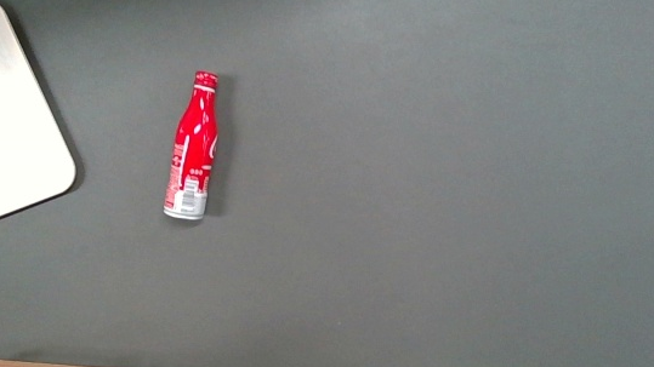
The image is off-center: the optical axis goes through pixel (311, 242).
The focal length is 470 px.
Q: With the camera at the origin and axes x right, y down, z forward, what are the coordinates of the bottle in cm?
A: -15.3, -10.5, 59.4
